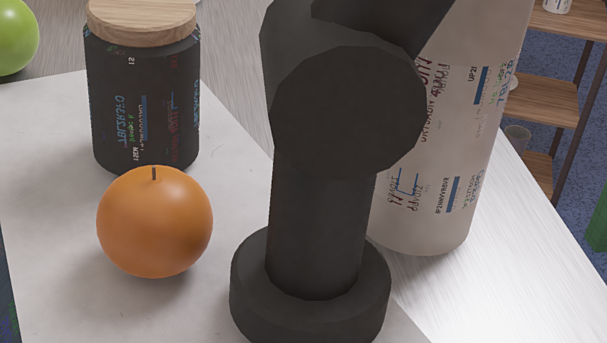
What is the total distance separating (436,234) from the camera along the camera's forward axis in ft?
1.801

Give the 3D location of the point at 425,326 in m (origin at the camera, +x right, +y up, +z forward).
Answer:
(0.079, -0.101, 0.504)

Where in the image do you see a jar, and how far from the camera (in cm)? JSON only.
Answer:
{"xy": [143, 83], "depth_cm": 54.3}

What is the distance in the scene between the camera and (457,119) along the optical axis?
491mm

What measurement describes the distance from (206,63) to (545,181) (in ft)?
4.951

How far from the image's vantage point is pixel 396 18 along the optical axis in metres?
0.358

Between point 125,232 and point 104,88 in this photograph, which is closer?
point 125,232

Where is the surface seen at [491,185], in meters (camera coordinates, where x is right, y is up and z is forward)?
(0.154, -0.011, 0.638)

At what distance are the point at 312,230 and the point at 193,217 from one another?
9.2cm

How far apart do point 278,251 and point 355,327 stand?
64 millimetres

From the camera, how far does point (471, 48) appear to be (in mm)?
461

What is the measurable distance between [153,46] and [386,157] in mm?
219

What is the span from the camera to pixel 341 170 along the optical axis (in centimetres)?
39.2

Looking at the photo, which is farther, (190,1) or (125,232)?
(190,1)

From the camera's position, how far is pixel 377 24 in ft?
1.184

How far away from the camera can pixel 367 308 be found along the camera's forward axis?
46.4cm

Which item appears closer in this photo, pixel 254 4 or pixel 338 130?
pixel 338 130

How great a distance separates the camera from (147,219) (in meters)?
0.474
